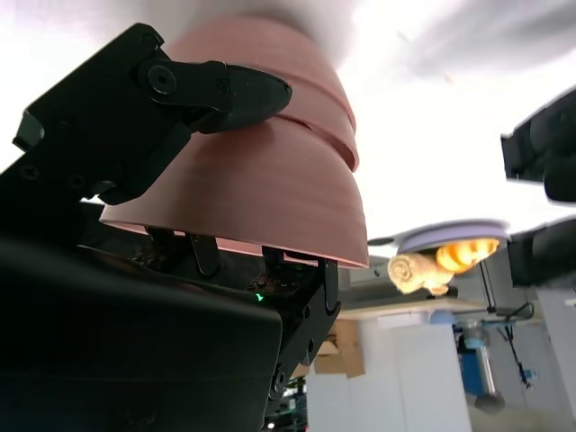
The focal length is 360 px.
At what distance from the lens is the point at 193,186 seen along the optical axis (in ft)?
0.37

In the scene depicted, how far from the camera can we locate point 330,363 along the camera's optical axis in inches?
81.67

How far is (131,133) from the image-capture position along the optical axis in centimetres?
7.7

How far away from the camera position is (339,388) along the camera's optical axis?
2184 mm

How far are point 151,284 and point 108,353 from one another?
0.044ft

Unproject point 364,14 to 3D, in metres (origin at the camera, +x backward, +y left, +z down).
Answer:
(-0.195, -0.041, -0.113)

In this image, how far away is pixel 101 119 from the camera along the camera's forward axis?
7.3 centimetres

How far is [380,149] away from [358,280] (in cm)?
172.2

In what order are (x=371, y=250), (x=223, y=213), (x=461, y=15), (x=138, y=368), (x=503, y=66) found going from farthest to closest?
1. (x=371, y=250)
2. (x=503, y=66)
3. (x=461, y=15)
4. (x=223, y=213)
5. (x=138, y=368)

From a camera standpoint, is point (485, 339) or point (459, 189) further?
point (485, 339)

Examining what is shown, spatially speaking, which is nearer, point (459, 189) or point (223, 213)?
point (223, 213)

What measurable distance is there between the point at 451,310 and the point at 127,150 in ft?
6.61

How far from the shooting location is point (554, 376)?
10.180 feet

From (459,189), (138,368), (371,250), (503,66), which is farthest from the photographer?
(371,250)

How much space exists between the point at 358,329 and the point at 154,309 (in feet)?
7.28

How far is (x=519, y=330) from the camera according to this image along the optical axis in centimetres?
332.2

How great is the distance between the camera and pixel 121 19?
0.19 metres

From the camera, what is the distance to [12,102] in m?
0.25

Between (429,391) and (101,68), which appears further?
(429,391)

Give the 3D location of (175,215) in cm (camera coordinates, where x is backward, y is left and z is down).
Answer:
(-11.0, 3.6, -0.1)

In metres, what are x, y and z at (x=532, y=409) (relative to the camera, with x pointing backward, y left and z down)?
(-3.171, -2.189, 1.737)

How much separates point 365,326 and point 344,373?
1.004ft

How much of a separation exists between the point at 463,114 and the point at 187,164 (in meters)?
0.26
